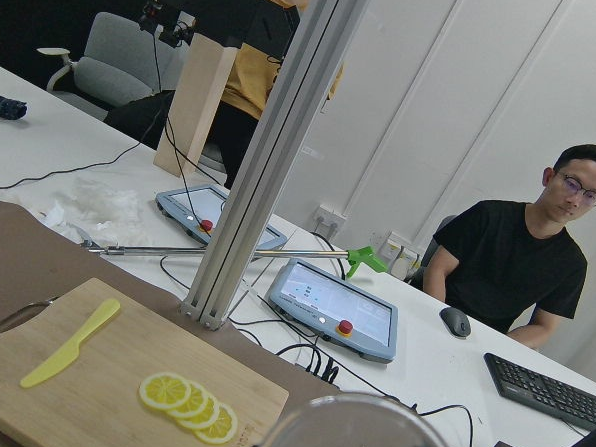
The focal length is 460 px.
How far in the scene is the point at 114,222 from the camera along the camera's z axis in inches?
39.10

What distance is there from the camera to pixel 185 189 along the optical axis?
4.068 feet

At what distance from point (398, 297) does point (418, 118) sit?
136.8 cm

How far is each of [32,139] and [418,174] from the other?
1.843 meters

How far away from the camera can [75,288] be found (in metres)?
0.645

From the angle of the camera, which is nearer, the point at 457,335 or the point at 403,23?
the point at 457,335

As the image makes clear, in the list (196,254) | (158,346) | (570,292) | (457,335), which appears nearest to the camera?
(158,346)

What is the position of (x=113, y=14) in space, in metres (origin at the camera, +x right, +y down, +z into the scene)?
(-0.925, -1.049, 2.319)

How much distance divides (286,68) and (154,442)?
0.445 meters

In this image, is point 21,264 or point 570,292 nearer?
point 21,264

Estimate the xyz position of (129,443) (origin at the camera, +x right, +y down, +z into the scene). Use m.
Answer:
(-0.177, 0.231, 0.490)

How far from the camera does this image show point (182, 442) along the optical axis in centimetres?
51.6

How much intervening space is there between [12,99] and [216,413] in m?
1.087

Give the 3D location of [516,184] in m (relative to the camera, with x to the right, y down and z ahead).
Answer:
(1.128, -0.201, 2.368)

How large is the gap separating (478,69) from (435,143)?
1.329 ft

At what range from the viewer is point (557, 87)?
2.170m

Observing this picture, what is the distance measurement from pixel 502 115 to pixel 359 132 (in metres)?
0.712

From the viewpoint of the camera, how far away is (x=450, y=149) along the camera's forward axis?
2.386 m

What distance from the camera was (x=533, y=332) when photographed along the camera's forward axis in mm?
1594

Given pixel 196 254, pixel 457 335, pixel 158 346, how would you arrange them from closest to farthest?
1. pixel 158 346
2. pixel 196 254
3. pixel 457 335

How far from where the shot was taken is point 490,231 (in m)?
1.597

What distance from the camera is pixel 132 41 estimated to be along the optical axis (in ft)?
7.632

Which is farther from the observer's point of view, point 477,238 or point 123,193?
point 477,238
